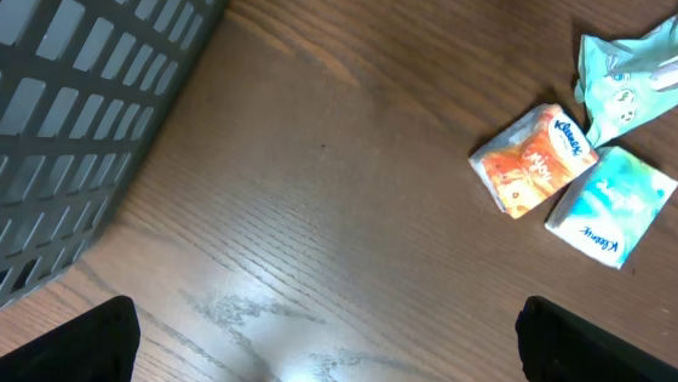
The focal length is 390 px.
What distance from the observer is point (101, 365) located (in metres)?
0.08

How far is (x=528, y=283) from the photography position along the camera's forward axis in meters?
0.32

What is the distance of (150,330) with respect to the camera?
0.32 meters

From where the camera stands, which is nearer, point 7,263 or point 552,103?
point 7,263

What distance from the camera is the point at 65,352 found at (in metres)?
0.07

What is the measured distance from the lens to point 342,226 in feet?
1.04

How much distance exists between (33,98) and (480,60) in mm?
289

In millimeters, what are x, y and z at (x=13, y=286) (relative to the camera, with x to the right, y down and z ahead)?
(-193, 57, 224)

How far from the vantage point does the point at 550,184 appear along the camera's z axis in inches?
11.04

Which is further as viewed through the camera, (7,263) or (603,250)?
(603,250)

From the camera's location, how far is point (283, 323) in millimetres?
321

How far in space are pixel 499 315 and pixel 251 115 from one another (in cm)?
25.4

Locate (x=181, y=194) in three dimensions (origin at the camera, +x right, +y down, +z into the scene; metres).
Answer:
(-0.130, 0.003, 0.318)

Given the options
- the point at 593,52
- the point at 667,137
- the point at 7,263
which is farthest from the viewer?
the point at 667,137

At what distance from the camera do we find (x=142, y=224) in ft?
1.05

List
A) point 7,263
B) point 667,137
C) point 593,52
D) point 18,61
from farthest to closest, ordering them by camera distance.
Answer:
point 667,137 > point 593,52 > point 7,263 > point 18,61

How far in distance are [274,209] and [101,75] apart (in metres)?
0.16

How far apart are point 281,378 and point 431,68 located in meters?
0.28

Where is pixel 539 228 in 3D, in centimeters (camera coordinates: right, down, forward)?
(15.7, 2.9, 31.3)

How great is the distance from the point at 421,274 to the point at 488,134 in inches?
4.81

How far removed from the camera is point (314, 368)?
12.71 inches

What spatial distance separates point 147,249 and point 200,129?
0.11 m
